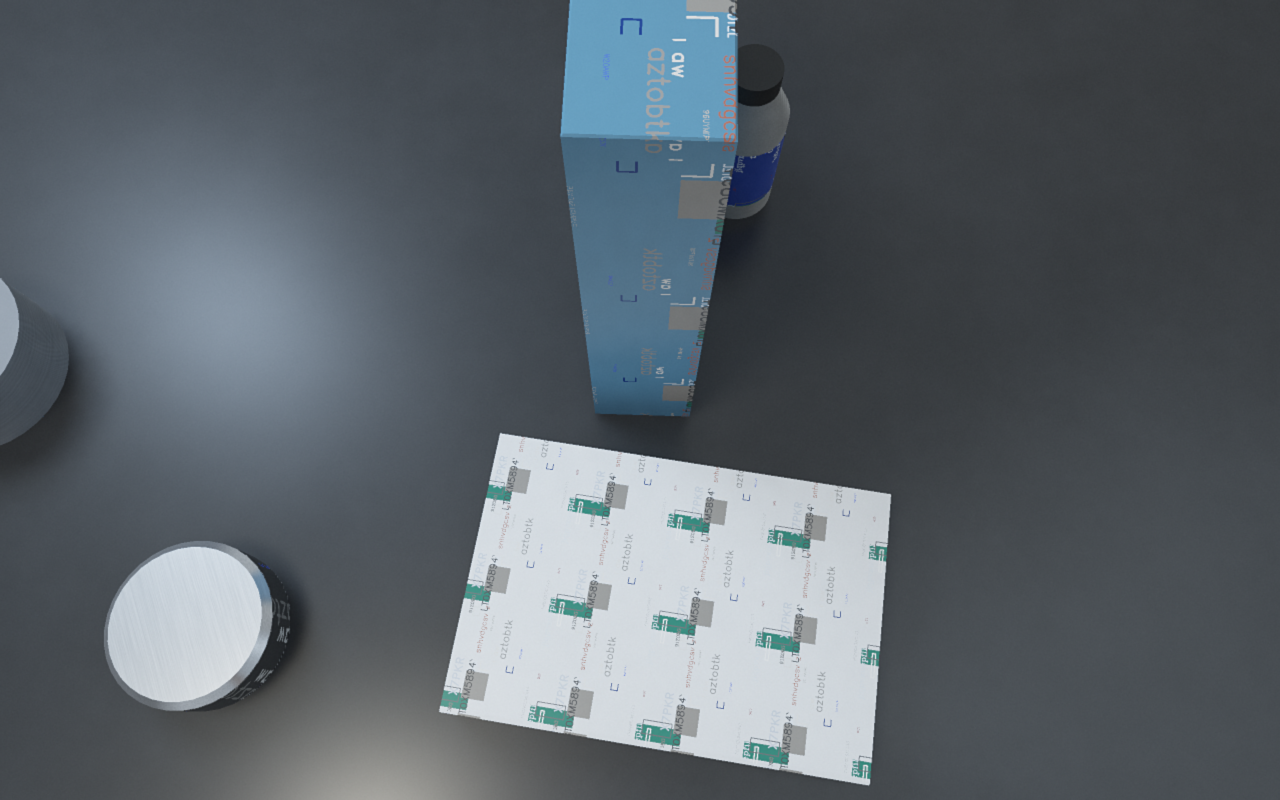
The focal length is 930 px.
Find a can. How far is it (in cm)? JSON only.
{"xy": [196, 627], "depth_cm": 47.3}
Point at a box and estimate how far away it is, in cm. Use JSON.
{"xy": [648, 187], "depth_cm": 31.6}
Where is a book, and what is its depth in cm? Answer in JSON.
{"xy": [675, 608], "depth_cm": 47.6}
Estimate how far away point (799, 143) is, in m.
0.61
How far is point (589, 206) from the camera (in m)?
0.33
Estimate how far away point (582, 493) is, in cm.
49.6
